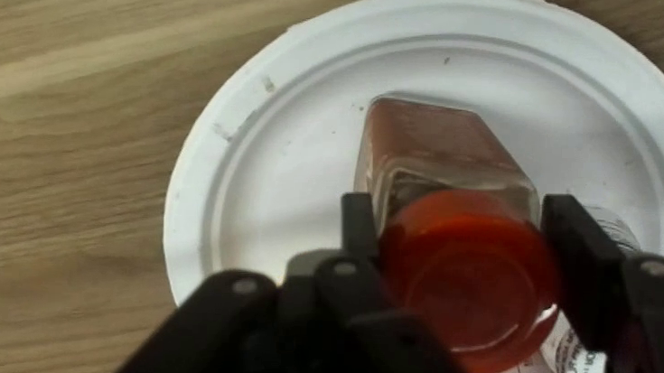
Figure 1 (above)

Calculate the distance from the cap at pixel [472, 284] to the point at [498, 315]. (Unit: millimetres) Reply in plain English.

The distance from the cap at pixel [472, 284] to the point at [498, 315] is 10 mm.

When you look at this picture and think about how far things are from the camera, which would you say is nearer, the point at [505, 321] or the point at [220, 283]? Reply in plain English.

Looking at the point at [505, 321] and the point at [220, 283], the camera sits closer to the point at [220, 283].

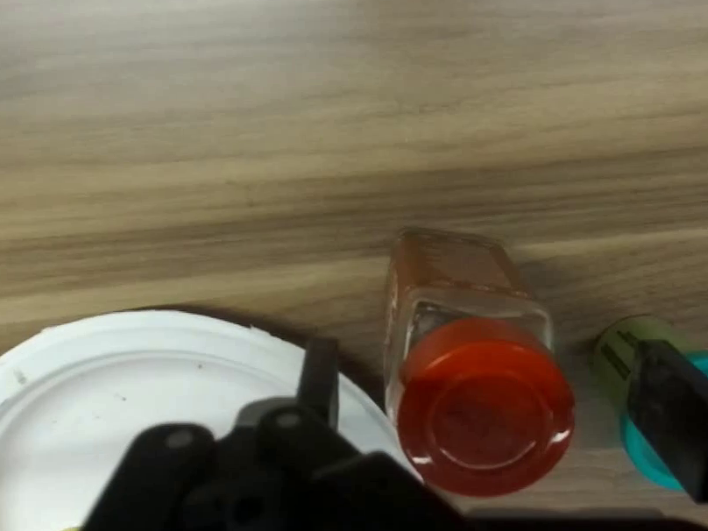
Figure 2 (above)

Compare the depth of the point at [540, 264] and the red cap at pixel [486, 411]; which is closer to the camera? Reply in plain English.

Between the point at [540, 264] and the red cap at pixel [486, 411], the one closer to the camera is the red cap at pixel [486, 411].

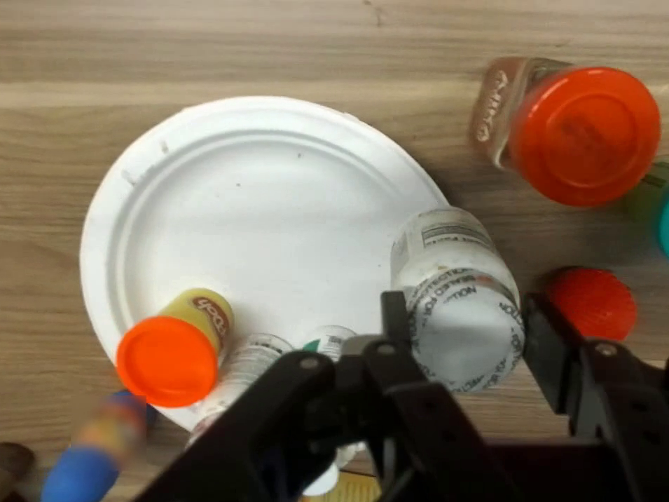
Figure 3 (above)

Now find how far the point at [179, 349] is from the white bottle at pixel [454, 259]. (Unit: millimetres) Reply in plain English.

The white bottle at pixel [454, 259] and the point at [179, 349] are 158 mm apart.

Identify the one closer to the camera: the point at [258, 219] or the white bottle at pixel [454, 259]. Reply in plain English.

Of the point at [258, 219] and the white bottle at pixel [454, 259], the lower depth value goes to the white bottle at pixel [454, 259].

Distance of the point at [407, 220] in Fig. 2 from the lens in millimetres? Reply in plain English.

The depth of the point at [407, 220] in Fig. 2 is 248 mm.

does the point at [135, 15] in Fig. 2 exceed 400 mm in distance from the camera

No

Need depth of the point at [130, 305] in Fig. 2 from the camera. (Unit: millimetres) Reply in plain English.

The camera is separated from the point at [130, 305] in Fig. 2 by 261 mm.

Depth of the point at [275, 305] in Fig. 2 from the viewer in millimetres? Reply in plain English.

Measured from the camera, the point at [275, 305] in Fig. 2 is 259 mm away.

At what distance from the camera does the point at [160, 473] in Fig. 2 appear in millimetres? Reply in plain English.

Looking through the camera, the point at [160, 473] in Fig. 2 is about 102 mm away.

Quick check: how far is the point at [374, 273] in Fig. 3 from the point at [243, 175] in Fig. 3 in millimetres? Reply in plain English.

The straight-line distance between the point at [374, 273] in Fig. 3 and the point at [243, 175] in Fig. 3 is 90 mm.

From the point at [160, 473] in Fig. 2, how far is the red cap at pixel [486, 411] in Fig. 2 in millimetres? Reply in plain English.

Measured point to point, the point at [160, 473] in Fig. 2 and the red cap at pixel [486, 411] in Fig. 2 are 80 mm apart.

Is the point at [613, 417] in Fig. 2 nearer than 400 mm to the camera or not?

Yes

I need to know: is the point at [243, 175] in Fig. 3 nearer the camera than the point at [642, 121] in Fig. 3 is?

No

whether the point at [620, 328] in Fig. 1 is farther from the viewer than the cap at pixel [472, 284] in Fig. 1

No

